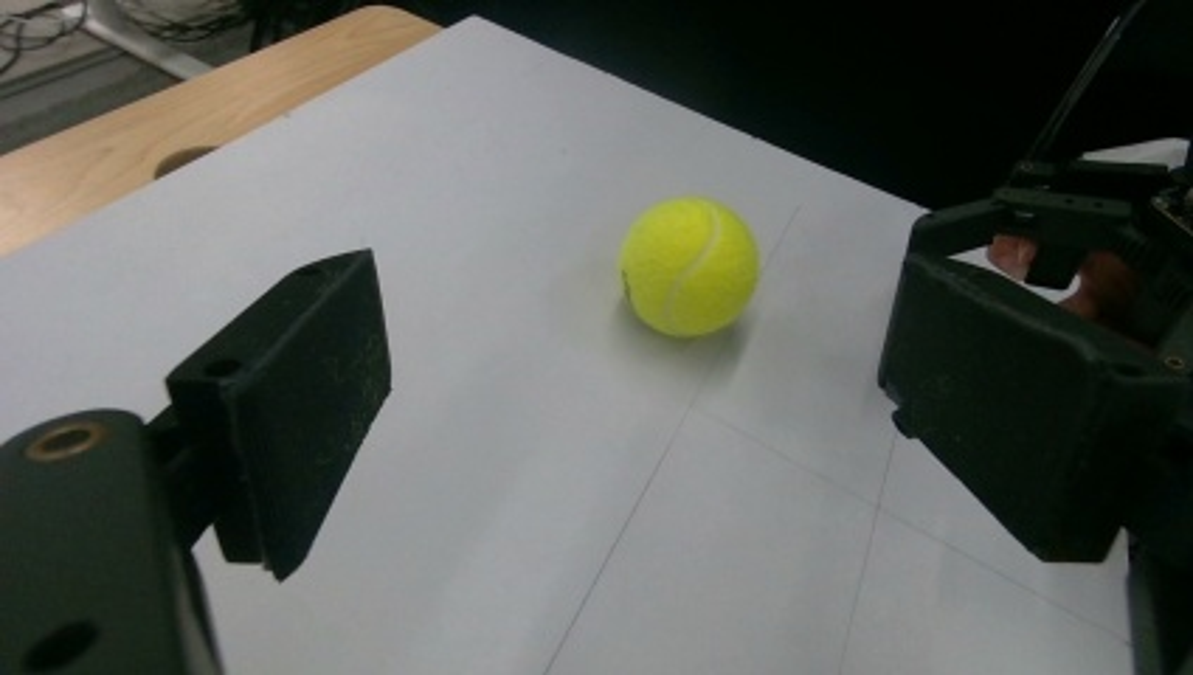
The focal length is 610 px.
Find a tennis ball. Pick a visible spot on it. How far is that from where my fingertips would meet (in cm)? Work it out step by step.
Where the fingertips would meet: pixel (622, 310), depth: about 10.8 cm
Tennis ball: pixel (690, 248), depth: about 26.6 cm
Ahead = object depth - fingertip depth = 26.6 - 10.8 = 15.8 cm
Right of the fingertips: about 3.7 cm
Down from the fingertips: about -3.4 cm
Total distance = sqrt(ahead^2 + right^2 + down^2) = sqrt(15.8^2 + 3.7^2 + (-3.4)^2) = 16.6 cm
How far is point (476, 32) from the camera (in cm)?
48.8
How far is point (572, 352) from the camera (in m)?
0.295
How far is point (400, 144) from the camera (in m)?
0.378
